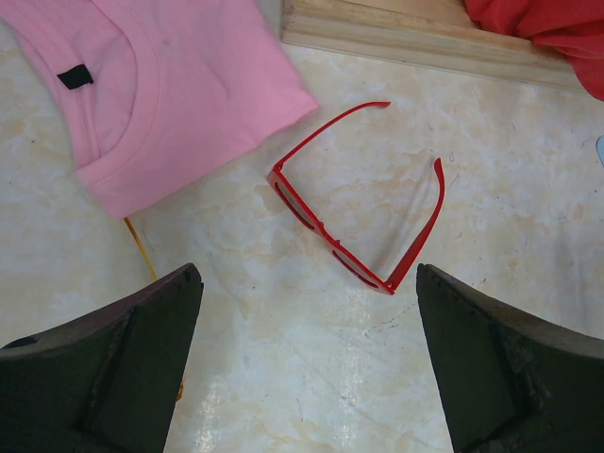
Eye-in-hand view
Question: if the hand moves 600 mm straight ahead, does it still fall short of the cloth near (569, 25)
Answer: no

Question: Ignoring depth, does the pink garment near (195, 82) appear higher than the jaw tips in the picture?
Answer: Yes.

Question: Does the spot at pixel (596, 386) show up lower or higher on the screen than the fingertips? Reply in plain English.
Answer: The spot at pixel (596, 386) is lower in the picture.

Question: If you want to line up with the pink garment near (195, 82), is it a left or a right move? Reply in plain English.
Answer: To line up with the pink garment near (195, 82), the gripper must shift left.

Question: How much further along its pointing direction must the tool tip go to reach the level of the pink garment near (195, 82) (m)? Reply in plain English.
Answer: Along the tool axis, the pink garment near (195, 82) sits beyond the tool tip by 0.196 m.

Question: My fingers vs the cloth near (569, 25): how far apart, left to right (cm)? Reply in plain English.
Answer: The side-to-side move that centers the gripper on the cloth near (569, 25) is 22.3 cm right.

